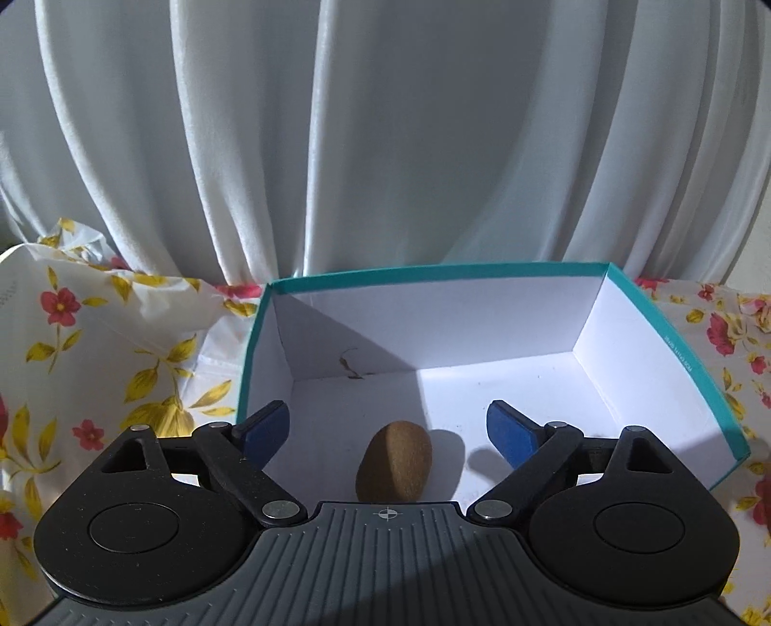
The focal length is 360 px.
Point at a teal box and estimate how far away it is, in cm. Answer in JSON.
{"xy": [674, 356], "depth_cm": 20.1}
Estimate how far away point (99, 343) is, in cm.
25.7
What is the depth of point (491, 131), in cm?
33.0
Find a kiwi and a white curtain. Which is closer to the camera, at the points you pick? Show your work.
Kiwi: pixel (393, 461), depth ≈ 21.4 cm
White curtain: pixel (385, 144), depth ≈ 31.8 cm
Depths: 21.4 < 31.8
Closer: kiwi
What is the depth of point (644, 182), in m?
0.35
